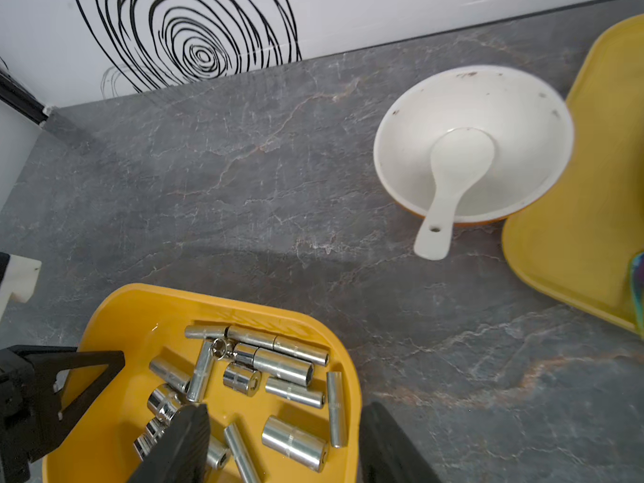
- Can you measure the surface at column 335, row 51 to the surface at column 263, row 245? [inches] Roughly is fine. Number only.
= 10
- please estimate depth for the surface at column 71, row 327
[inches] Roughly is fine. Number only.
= 14
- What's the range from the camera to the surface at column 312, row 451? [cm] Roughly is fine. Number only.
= 22
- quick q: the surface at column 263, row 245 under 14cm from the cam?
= No.
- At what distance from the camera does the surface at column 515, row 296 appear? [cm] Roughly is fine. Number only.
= 24
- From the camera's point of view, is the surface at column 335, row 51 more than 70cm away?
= No.
